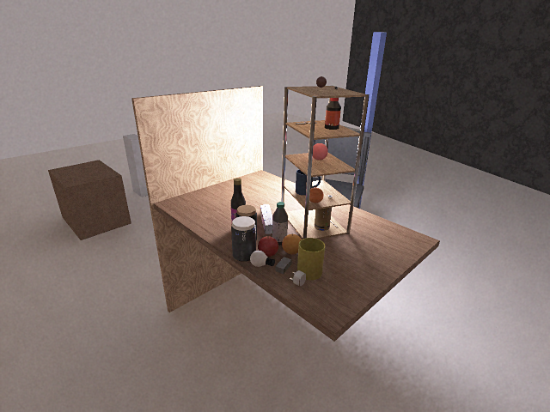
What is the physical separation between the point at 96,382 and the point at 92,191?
1450 mm

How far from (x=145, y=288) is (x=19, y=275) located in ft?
2.87

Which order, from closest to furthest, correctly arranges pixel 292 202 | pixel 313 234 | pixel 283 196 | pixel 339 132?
pixel 339 132 → pixel 313 234 → pixel 283 196 → pixel 292 202

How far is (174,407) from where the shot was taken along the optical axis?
141.0 cm

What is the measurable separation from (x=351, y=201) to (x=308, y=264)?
363 millimetres

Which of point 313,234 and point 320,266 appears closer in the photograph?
point 320,266

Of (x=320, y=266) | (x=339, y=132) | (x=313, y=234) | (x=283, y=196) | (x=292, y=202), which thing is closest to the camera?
(x=320, y=266)

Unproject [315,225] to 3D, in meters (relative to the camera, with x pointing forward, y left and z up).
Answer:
(1.378, -0.170, -0.081)

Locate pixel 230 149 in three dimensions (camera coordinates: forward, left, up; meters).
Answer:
(1.808, 0.242, 0.308)

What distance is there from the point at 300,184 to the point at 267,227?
217 mm

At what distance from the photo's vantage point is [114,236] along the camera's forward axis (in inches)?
102.75

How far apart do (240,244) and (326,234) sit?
15.22 inches

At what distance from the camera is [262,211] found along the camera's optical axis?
1444 mm

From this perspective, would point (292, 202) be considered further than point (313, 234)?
Yes

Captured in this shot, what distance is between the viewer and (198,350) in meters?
1.67

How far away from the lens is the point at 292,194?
4.489 ft

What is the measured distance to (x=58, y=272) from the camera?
219.9 cm

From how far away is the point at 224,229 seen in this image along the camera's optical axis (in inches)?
54.43

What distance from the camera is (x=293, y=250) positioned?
119.4cm

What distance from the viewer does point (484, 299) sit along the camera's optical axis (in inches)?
80.52

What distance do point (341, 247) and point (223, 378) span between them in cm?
85.0

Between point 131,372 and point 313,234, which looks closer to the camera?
point 313,234

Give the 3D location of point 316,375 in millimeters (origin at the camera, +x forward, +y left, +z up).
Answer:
(1557, -196, -800)
